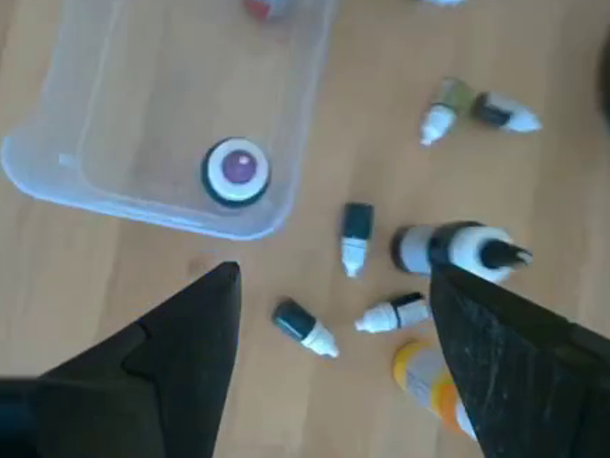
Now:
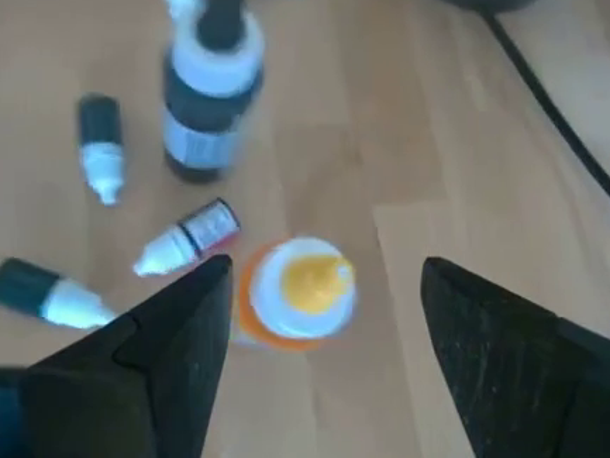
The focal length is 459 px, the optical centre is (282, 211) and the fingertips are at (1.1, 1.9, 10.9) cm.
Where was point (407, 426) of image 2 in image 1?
out of view
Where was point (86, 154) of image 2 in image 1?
[346, 242]
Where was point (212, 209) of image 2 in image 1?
[415, 301]
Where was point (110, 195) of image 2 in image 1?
[353, 272]
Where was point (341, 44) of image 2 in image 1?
[539, 187]
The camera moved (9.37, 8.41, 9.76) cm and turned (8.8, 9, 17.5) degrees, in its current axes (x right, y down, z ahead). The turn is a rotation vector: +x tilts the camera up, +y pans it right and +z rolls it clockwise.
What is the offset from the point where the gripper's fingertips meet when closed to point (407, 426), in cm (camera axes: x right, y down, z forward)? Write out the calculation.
Same point in image 1: out of view, so can't triangulate
Estimated depth ≈ 21.4 cm
Right of the camera = (x − centre x) × depth ÷ focal length = (407 − 282) × 21.4 ÷ 459 = 5.8 cm
Down from the camera = (y − centre y) × depth ÷ focal length = (426 − 211) × 21.4 ÷ 459 = 10.0 cm
From the fingertips = (right, down, depth) − fingertips = (5.8, 10.0, 21.4) − (1.1, 1.9, 10.9) = (4.7, 8.1, 10.5) cm
Between the fingers? no
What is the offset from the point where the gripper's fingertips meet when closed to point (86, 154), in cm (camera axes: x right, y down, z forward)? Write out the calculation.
Same point in image 1: (346, 242)
Lens distortion: small
Without the rotation = (346, 242) rotated by (-8.8, -9, -17.5) degrees = (292, 302)
Disparity in x = 292 − 86 = 206 px
Pixels from centre = 292 − 282 = 10 px
Depth = (focal length × move right − pixels from centre × move ahead) ÷ disparity = (459 × 9.37 − 10 × 9.76) ÷ 206 = (4300.83 − 97.6) ÷ 206 = 4203.23 ÷ 206 = 20.4 cm
Right of the camera = (x − centre x) × depth ÷ focal length = (86 − 282) × 20.4 ÷ 459 = -8.7 cm
Down from the camera = (y − centre y) × depth ÷ focal length = (154 − 211) × 20.4 ÷ 459 = -2.5 cm
From the fingertips = (right, down, depth) − fingertips = (-8.7, -2.5, 20.4) − (1.1, 1.9, 10.9) = (-9.8, -4.4, 9.5) cm
Between the fingers? no
